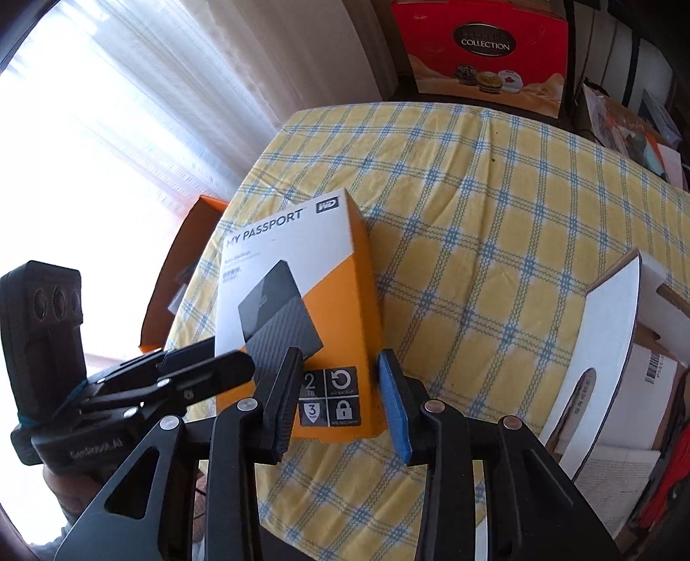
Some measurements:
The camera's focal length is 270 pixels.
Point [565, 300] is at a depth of 119 millimetres.
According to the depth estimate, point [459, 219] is 162 millimetres from the camera.
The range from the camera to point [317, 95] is 338 millimetres.
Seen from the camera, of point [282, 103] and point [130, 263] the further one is point [130, 263].
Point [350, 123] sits 236 millimetres from the camera.
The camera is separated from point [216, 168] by 395 millimetres.
